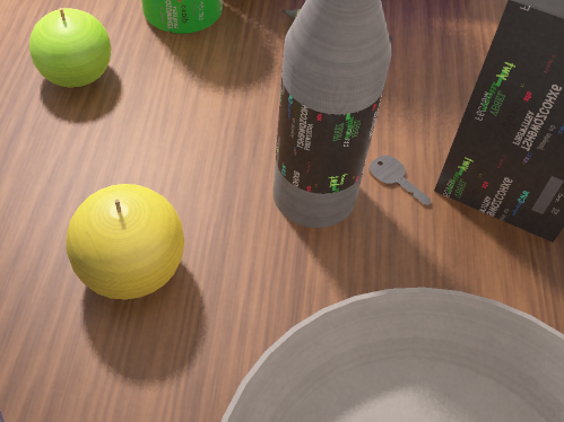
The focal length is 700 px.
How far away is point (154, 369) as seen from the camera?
0.419m

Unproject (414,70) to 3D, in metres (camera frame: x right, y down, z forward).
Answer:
(0.110, -0.117, 0.580)

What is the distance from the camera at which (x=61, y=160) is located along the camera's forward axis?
0.505 m

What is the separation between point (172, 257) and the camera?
41.6 cm

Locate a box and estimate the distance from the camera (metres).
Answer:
(562,88), 0.392 metres

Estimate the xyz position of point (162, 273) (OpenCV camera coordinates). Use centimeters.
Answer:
(-7.1, 3.7, 41.4)

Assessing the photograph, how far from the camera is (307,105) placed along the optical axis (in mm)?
390

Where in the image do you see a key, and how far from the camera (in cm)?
(393,176), 50.9 cm

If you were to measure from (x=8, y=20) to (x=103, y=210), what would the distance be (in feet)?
0.903

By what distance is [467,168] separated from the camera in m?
0.474

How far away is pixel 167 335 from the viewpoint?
0.432 m

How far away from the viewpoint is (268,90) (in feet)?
1.826

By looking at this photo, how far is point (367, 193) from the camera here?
50.4 centimetres
